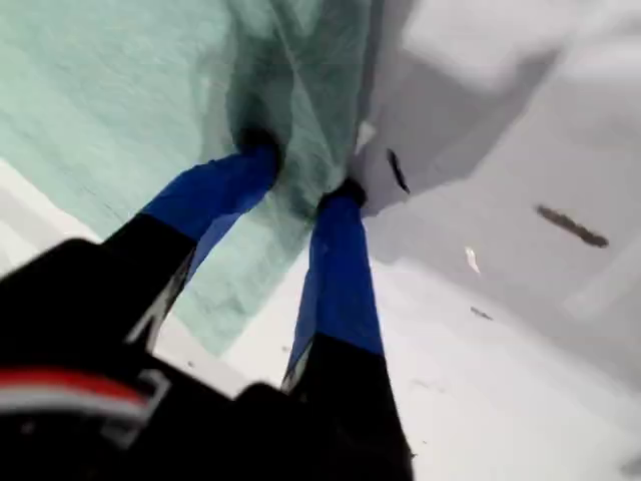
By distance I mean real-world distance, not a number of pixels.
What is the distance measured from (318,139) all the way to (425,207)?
0.035 metres

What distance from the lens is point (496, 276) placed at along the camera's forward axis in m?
0.139

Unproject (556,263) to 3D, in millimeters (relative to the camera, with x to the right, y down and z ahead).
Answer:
(61, 6, 127)

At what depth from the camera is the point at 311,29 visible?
0.117 m

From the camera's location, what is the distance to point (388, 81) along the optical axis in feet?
0.404

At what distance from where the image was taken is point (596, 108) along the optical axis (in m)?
0.102

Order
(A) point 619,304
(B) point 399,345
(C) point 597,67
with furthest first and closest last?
(B) point 399,345
(A) point 619,304
(C) point 597,67

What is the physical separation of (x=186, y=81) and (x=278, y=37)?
41mm

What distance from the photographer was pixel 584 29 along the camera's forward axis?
9.6cm

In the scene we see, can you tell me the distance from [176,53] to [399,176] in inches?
2.98

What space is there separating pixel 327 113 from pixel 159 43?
58 mm

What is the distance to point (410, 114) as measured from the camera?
12.5 cm

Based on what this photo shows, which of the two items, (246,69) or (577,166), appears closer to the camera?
(577,166)

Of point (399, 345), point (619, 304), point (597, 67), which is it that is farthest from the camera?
point (399, 345)

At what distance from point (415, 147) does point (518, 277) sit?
46 mm

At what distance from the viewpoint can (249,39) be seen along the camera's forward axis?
0.426 feet

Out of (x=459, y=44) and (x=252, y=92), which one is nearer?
(x=459, y=44)

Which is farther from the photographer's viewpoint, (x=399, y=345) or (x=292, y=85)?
(x=399, y=345)

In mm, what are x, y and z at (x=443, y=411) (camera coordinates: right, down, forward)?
(48, 65, 189)

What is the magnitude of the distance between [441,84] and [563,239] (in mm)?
49

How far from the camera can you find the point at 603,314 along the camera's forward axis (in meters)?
0.129

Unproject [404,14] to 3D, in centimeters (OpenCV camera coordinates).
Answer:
(2.0, -5.1, 11.2)

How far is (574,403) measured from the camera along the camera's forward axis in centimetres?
15.2
